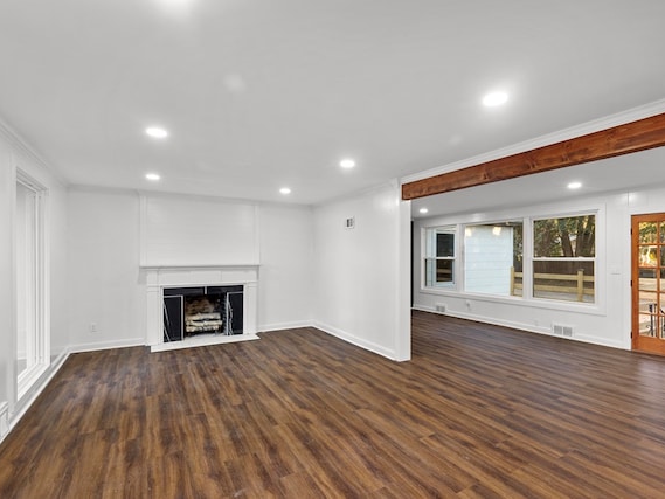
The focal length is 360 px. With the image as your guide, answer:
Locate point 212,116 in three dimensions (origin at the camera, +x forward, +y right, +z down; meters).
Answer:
(2.64, -0.88, -0.98)

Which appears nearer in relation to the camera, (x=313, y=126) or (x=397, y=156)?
(x=313, y=126)

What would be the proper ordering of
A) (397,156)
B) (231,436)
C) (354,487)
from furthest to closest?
1. (397,156)
2. (231,436)
3. (354,487)

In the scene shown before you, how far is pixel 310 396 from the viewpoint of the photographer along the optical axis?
354cm

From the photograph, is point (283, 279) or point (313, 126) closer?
point (313, 126)

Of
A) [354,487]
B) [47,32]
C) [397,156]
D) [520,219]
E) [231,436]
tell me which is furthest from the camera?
[520,219]

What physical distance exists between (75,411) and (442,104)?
399cm

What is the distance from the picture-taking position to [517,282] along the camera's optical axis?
6.95m

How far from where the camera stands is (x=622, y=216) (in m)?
5.29

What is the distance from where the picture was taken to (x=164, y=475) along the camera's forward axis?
230 centimetres

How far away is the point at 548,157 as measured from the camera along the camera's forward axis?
2.93 metres

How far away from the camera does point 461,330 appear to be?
6517 millimetres

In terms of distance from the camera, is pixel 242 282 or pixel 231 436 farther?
pixel 242 282

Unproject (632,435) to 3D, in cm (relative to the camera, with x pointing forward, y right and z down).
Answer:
(266, 231, 143)

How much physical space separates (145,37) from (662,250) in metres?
6.49

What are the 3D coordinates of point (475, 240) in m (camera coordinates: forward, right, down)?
(7.81, 3.18, -0.21)

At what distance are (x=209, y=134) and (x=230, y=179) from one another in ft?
5.74

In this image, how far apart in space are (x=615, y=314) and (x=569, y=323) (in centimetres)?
67

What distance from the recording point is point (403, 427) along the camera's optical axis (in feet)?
9.43

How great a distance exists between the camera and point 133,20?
1554 millimetres

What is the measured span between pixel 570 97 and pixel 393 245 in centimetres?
281

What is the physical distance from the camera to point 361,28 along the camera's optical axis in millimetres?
1600

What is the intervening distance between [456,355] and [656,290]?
3047 mm
